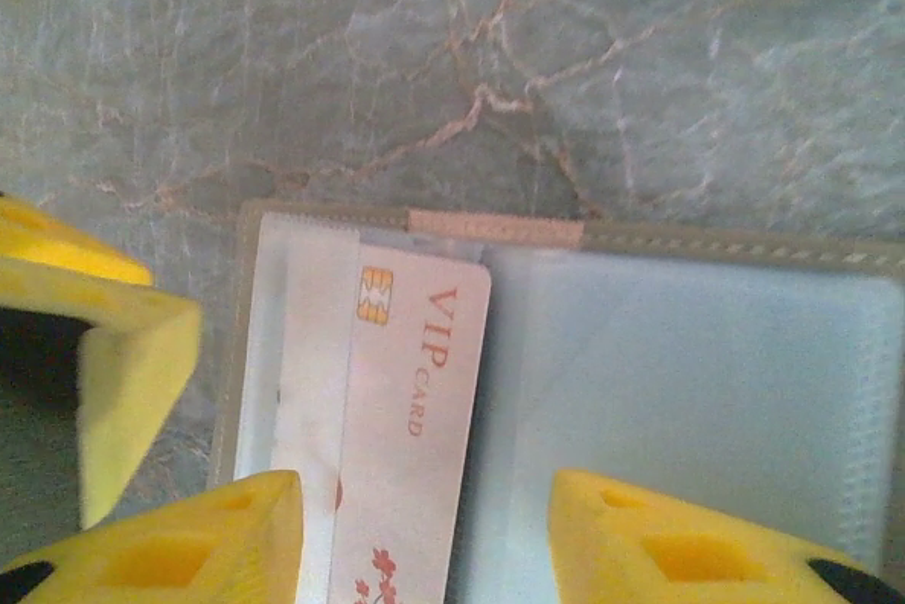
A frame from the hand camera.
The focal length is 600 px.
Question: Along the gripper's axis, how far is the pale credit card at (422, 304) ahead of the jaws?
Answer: The fingertips would draw even with the pale credit card at (422, 304) after a forward move of 36 mm.

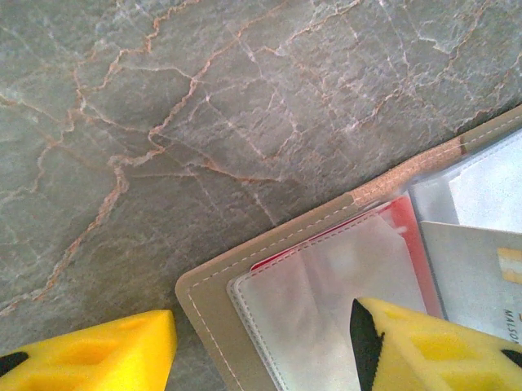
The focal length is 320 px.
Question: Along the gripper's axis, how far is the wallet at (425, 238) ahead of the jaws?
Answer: The fingertips would draw even with the wallet at (425, 238) after a forward move of 19 mm.

